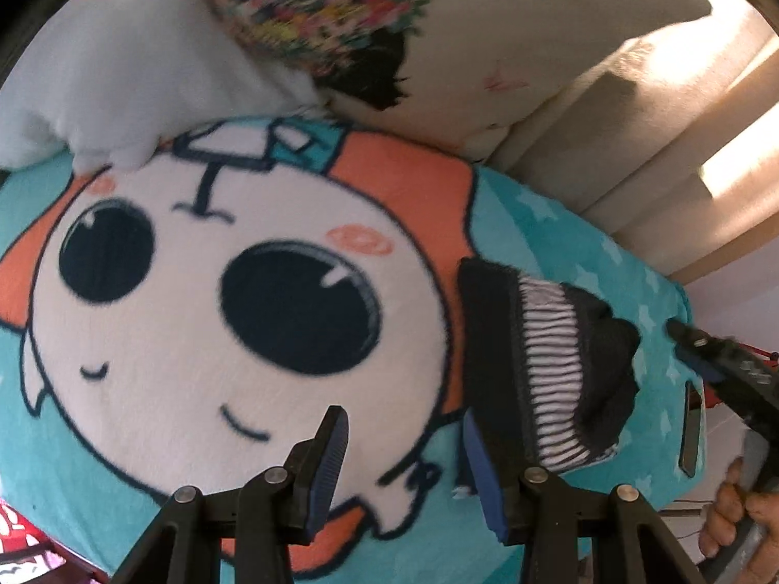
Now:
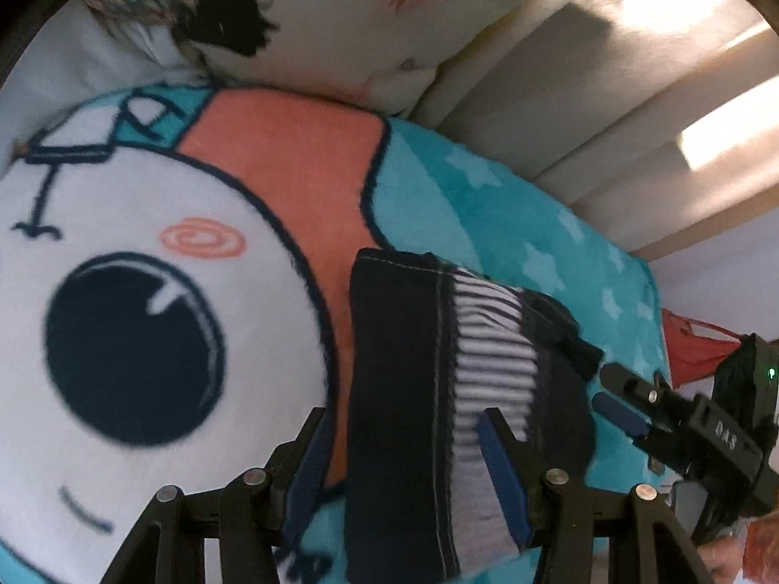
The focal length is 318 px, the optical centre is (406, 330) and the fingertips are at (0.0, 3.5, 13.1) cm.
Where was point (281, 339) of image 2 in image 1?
[418, 312]
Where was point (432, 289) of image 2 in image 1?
[505, 282]
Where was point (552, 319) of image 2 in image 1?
[592, 300]
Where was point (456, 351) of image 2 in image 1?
[523, 321]
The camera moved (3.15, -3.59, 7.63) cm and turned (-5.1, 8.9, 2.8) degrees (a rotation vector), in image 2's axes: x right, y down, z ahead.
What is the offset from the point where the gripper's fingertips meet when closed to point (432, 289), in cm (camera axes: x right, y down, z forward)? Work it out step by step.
Same point in image 1: (505, 282)
Lens distortion: too large to triangulate
Depth: about 13.4 cm
Right of the camera = (x - centre x) * depth / focal length = (432 - 406) * 13.4 / 318 = 1.1 cm
Down from the camera = (y - centre y) * depth / focal length = (289 - 330) * 13.4 / 318 = -1.7 cm
Offset = (right, down, depth) - fingertips = (1.1, -1.7, 13.4) - (0.0, 3.5, 13.1) = (1.1, -5.2, 0.3) cm
Between the fingers? no
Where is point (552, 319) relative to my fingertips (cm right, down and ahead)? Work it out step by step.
Same point in image 1: (592, 300)
Lens distortion: too large to triangulate
Depth: about 15.4 cm
Right of the camera: about 7.7 cm
Down from the camera: about -0.6 cm
Offset = (right, down, depth) - fingertips = (7.7, -0.6, 15.4) - (0.0, 3.5, 13.1) = (7.7, -4.1, 2.3) cm
Between the fingers? no
